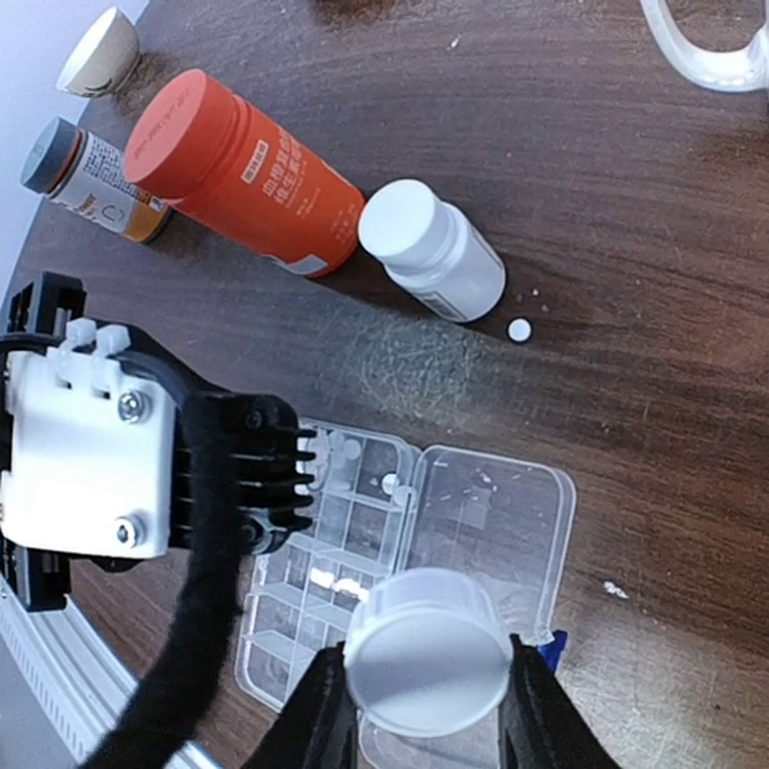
(1) The white plastic bottle at pixel (431, 249) — how wide is it in reality in millimeters? Answer in JSON.
Solution: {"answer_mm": 32}
(2) Determine the distance from the white plastic bottle at pixel (431, 249) to the lid at pixel (181, 132). Report lengths in millimeters. Answer in JSON.
Solution: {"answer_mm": 99}
(3) From the camera's point of view, is the white plastic bottle at pixel (431, 249) or the white cap at pixel (428, 649) farther away? Answer in JSON.
Solution: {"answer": "white plastic bottle"}
